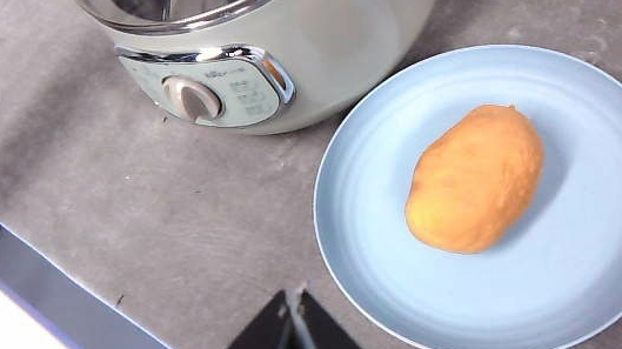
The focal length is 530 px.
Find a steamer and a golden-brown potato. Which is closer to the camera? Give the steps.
Steamer: pixel (367, 27), depth ≈ 32.6 cm
Golden-brown potato: pixel (474, 178), depth ≈ 28.0 cm
Depths: 28.0 < 32.6
Closer: golden-brown potato
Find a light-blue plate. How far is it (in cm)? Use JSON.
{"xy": [566, 297], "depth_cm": 29.1}
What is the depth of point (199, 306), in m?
0.378
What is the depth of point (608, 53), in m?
0.342
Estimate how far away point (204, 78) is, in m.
0.322
